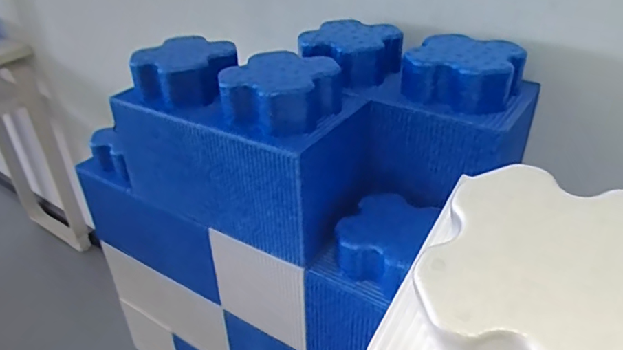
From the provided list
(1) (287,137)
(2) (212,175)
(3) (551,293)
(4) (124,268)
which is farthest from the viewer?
(4) (124,268)

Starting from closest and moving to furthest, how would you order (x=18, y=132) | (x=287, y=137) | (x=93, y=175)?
(x=287, y=137) → (x=93, y=175) → (x=18, y=132)

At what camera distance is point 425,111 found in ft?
1.836

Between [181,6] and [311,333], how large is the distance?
1242 mm

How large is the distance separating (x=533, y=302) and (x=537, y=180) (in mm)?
76

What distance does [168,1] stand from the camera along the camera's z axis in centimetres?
148.2

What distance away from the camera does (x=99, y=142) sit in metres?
0.758

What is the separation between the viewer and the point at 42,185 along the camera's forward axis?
1905 millimetres

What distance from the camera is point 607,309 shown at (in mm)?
237

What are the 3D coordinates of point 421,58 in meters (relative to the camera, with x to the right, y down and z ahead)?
(0.122, -0.130, 0.560)

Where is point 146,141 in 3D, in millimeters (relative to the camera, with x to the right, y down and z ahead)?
(-212, -43, 620)

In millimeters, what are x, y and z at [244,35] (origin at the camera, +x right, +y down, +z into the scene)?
(-121, -250, 879)

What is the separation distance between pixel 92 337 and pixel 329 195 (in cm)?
146.1

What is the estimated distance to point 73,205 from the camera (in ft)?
5.478

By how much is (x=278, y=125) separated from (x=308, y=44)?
6.69 inches

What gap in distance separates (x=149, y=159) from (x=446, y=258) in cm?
46.7

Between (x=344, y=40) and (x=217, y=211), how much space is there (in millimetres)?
269

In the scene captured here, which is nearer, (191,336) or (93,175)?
(93,175)

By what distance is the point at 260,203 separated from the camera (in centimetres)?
55.7

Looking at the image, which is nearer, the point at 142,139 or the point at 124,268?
the point at 142,139

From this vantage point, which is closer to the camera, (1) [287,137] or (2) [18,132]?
(1) [287,137]

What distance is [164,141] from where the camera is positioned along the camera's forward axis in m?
0.599

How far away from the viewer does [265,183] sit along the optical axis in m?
0.531
